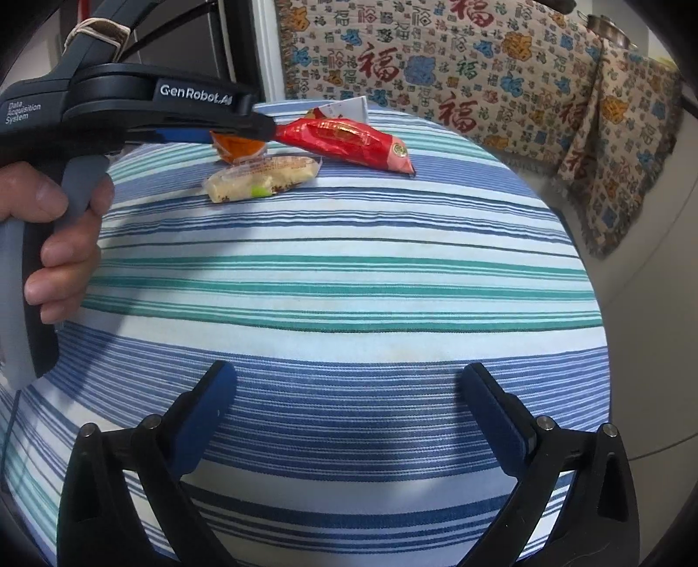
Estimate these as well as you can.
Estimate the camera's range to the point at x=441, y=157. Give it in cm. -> 23.3cm
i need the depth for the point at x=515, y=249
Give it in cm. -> 15.8cm
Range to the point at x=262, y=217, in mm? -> 177mm
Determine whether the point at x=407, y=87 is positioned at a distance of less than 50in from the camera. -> yes
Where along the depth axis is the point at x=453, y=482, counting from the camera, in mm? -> 82mm
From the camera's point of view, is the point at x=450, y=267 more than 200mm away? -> no
